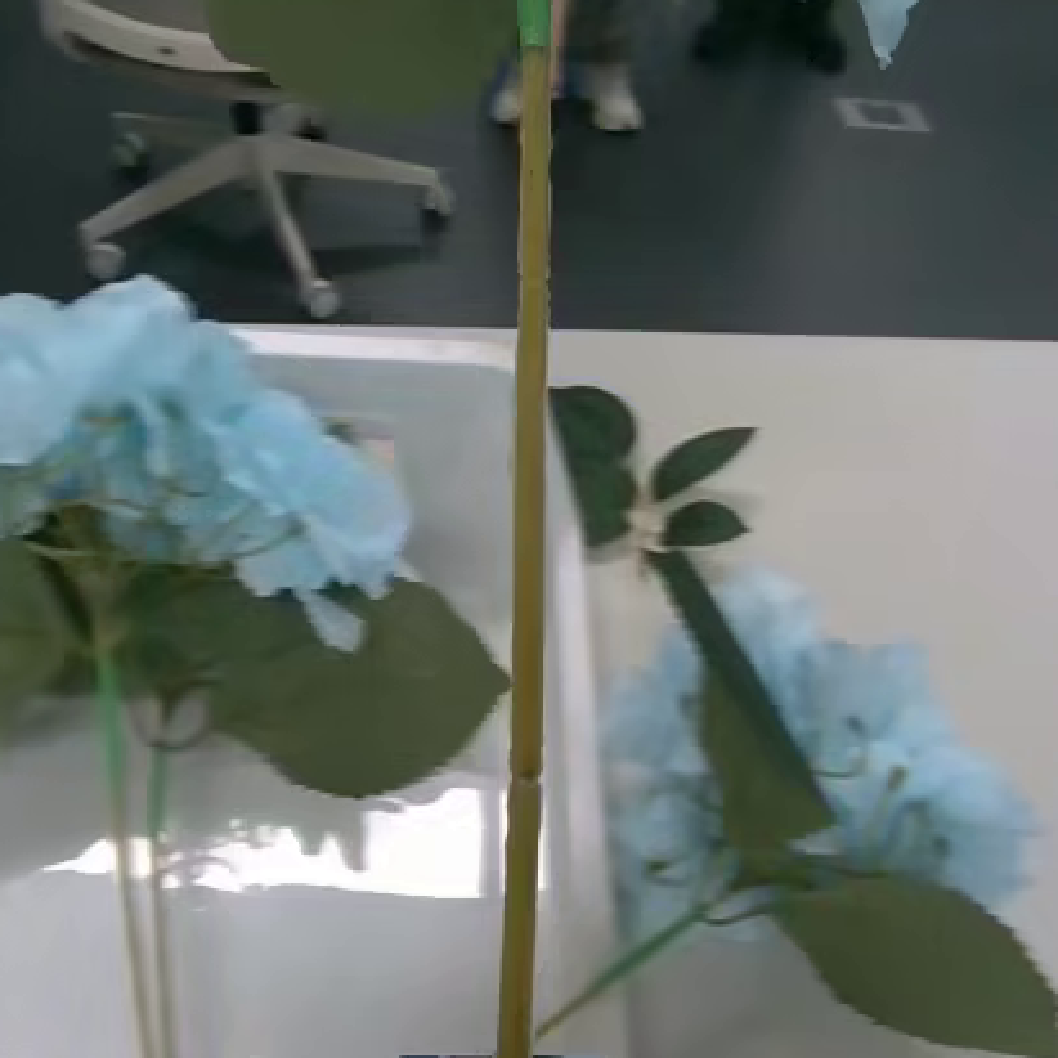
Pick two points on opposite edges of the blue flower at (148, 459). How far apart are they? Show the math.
Real size ≈ 8.0 cm
Opposite edges: (122, 546), (193, 317)
Apparent size = sqrt((193 - 122)^2 + (546 - 317)^2) = 240 px
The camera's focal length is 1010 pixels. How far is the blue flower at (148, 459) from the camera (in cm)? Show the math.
Distance = focal length * real size / apparent size = 1010 * 8.0 / 240 = 33.7 cm
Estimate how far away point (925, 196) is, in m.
2.267
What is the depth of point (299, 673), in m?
0.364
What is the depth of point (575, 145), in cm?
228.4
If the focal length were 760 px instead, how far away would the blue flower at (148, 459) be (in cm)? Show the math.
Distance = focal length * real size / apparent size = 760 * 8.0 / 240 = 25.3 cm
